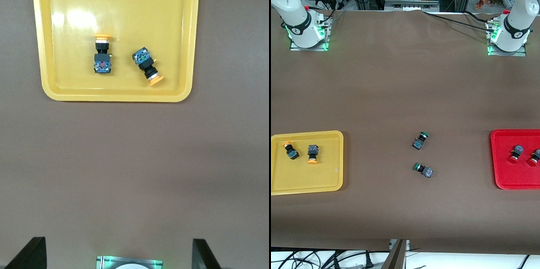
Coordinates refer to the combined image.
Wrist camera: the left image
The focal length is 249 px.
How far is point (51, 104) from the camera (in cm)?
58.8
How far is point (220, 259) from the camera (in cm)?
72.6
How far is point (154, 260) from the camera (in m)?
0.73
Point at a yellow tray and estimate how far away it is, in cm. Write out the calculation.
Pixel: (118, 94)
Edge pixels: (38, 50), (194, 50)
Size in the image = 194 - 38 = 156 px
Real size ≈ 33.4 cm
Distance from the camera = focal length · real size / size in the image = 249 · 33.4 / 156 = 53.3 cm
